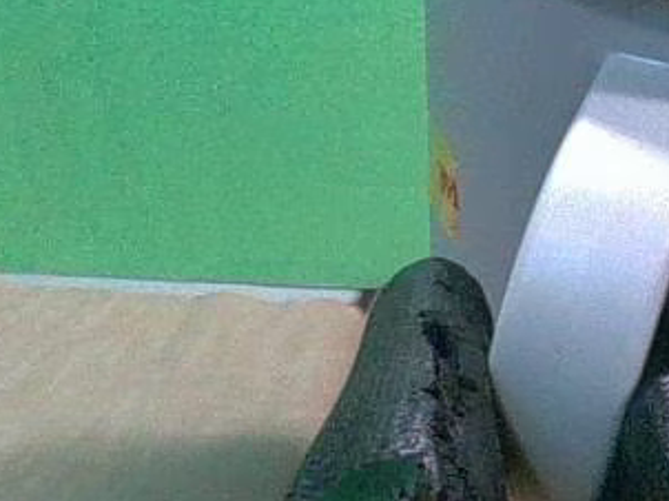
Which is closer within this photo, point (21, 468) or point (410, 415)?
point (410, 415)

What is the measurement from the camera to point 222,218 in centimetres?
39.1

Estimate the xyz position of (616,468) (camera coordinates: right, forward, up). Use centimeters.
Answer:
(2.2, 6.7, -1.7)

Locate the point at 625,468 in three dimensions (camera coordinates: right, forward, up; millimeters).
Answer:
(22, 66, -17)

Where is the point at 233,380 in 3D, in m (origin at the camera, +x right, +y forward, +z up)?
(-0.040, 0.380, -0.053)

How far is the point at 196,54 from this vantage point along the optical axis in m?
0.358

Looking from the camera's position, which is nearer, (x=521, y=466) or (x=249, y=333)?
(x=521, y=466)

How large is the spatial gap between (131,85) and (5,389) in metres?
0.139

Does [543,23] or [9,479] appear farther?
[9,479]

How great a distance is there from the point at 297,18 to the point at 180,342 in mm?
156

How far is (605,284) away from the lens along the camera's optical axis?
0.212 feet

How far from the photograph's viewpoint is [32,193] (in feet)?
1.374

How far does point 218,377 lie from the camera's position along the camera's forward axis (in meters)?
0.383

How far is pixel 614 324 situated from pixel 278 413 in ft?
0.995

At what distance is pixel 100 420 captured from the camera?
1.214ft

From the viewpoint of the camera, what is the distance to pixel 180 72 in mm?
364

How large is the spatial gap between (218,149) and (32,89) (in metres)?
0.083

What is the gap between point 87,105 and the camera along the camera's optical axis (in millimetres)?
386

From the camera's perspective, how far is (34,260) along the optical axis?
440mm

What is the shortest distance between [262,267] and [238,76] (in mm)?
86

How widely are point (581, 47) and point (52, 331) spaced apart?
1.274 ft
